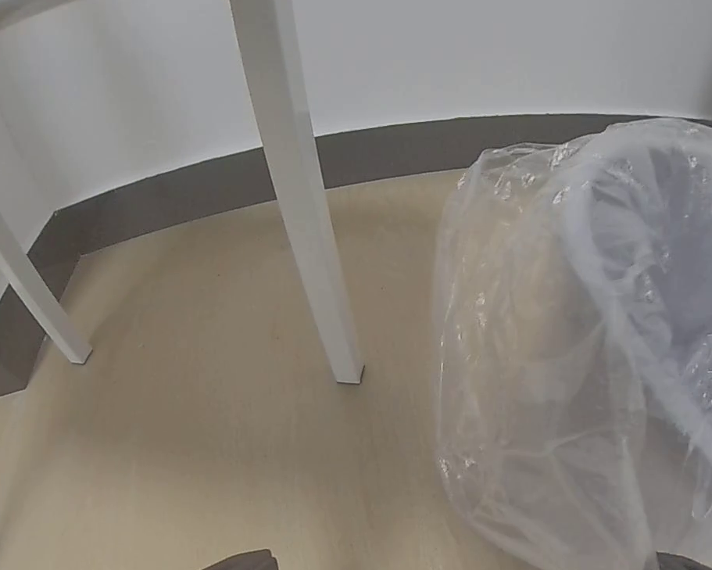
(1) At what distance from the camera does point <402, 332> appear? (Unit: centimetres) No need to be exact.
Solution: About 45cm
(2) Distance of point <479, 66> from the lens? (Unit: centimetres) No need to be exact.
Solution: About 60cm
(3) How far apart are point <479, 66> and point <611, 63> in real space, point to point? (Unit: centimetres) No need to be exact.
Solution: About 26cm
(4) camera to point <136, 462> distance pls
(Unit: centimetres) No need to be exact.
Solution: About 38cm
(5) I'd like the distance from the camera to point <162, 337>. (Unit: centimetres) No need to be exact.
Solution: About 51cm
(6) I need the actual distance from point <126, 240> to point <136, 462>, not the on-screen one. (Unit: centimetres) No need to be exact.
Solution: About 45cm
